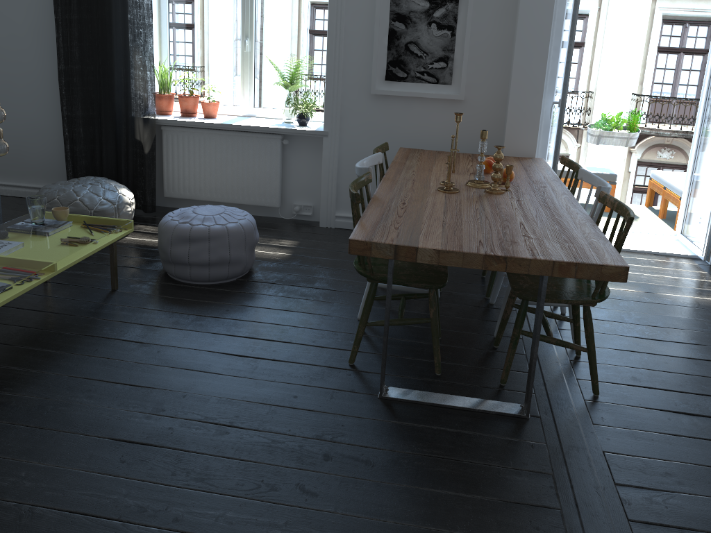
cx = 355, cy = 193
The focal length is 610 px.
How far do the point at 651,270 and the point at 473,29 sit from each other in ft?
6.92

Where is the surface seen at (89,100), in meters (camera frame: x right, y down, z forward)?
(-2.09, -0.73, 4.81)

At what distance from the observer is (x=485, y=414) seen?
2.49 metres

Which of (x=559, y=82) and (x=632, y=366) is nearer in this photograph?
(x=632, y=366)

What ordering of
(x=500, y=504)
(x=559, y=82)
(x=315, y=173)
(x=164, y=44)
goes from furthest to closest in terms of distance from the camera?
1. (x=559, y=82)
2. (x=164, y=44)
3. (x=315, y=173)
4. (x=500, y=504)

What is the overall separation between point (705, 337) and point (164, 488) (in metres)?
2.82

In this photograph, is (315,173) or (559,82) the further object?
(559,82)

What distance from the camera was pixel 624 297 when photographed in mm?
3777

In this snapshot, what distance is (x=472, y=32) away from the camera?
14.4 feet

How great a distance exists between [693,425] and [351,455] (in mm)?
1418

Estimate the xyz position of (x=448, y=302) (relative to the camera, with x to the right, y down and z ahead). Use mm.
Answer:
(541, 634, 3566)

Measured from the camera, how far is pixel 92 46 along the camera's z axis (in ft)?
15.4

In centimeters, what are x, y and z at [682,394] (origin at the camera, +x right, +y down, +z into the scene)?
(145, 89, 272)

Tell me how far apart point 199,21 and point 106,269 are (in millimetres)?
2387

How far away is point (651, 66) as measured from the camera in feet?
39.0

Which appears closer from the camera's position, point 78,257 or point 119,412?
point 119,412

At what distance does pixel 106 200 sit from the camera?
4.24m

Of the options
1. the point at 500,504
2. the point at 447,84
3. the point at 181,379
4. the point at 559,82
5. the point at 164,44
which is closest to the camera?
the point at 500,504

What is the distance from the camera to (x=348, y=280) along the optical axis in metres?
3.82

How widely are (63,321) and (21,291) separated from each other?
56 cm

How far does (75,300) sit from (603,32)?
36.9 ft

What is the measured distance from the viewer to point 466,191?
3202 millimetres

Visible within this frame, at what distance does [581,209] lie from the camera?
293 centimetres
